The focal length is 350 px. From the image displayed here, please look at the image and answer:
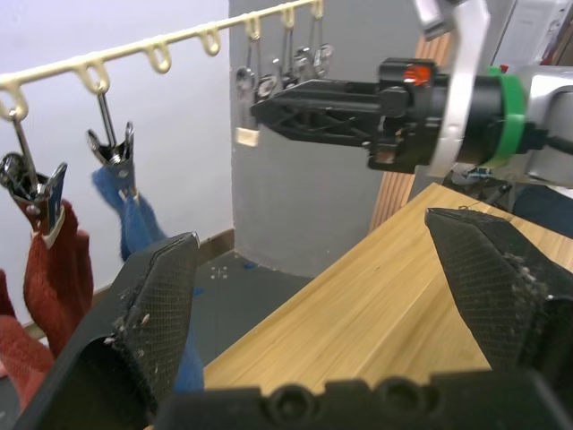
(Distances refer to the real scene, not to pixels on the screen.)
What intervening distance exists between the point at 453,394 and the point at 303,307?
1.109 feet

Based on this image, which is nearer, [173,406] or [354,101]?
[173,406]

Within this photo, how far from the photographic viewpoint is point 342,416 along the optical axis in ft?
0.164

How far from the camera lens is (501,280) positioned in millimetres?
71

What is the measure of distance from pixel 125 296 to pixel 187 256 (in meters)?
0.031

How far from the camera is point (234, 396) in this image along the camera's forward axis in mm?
55

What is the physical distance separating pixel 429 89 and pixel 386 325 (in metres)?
0.267

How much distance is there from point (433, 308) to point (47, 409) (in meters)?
0.408

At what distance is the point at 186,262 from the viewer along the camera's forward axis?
9.6cm

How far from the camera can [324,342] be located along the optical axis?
0.351m

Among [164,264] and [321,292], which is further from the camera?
[321,292]

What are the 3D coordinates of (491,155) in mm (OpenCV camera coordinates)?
(113, -32, 193)

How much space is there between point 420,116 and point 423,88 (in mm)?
14

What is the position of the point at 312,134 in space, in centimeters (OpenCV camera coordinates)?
(1.5, -4.5, 20.3)

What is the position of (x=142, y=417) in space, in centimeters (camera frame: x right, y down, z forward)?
(-2.9, 4.1, 6.9)

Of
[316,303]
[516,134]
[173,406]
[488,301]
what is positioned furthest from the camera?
[316,303]

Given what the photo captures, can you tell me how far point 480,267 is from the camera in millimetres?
78

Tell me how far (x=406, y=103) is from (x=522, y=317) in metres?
0.142

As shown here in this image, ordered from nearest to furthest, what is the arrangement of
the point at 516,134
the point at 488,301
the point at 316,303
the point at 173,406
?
the point at 173,406
the point at 488,301
the point at 516,134
the point at 316,303

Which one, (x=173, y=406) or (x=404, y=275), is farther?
(x=404, y=275)

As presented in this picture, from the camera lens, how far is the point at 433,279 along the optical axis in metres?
0.441

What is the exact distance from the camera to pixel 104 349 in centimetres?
6.0

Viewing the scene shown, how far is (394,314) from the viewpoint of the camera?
1.274 ft
